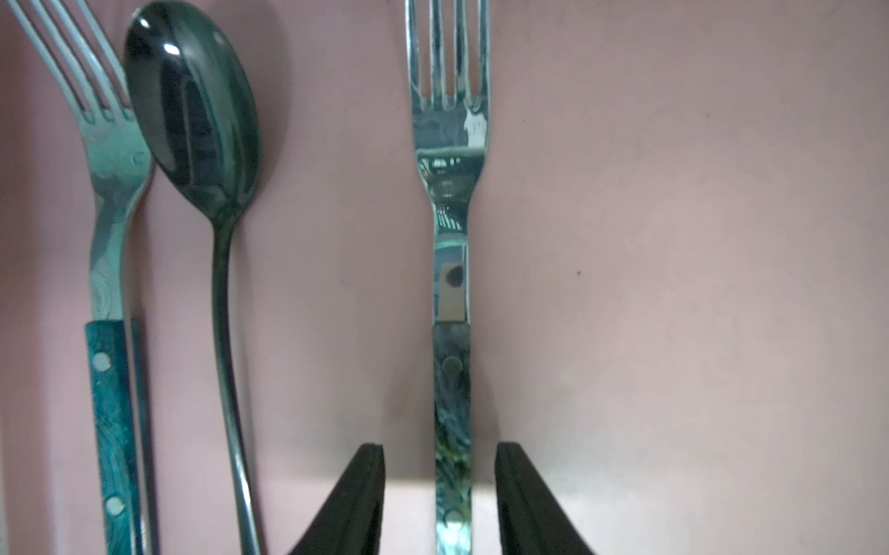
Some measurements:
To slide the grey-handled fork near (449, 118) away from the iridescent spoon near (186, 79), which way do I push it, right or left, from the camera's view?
Right.
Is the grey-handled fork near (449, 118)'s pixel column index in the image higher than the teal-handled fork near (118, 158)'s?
Yes.
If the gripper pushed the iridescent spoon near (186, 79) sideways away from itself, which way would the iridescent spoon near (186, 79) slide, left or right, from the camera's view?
Left.
